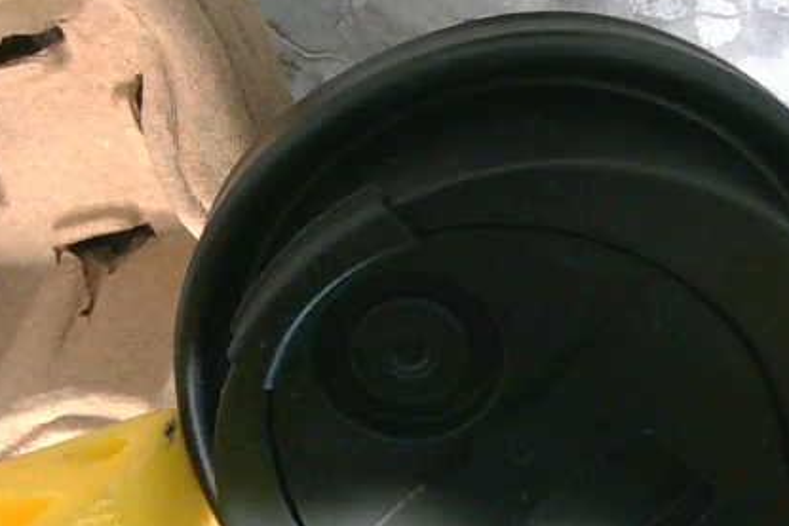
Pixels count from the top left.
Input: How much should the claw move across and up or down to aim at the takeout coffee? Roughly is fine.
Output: 0 inches to the right / 1 inch up
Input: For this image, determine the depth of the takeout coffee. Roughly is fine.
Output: 3 inches
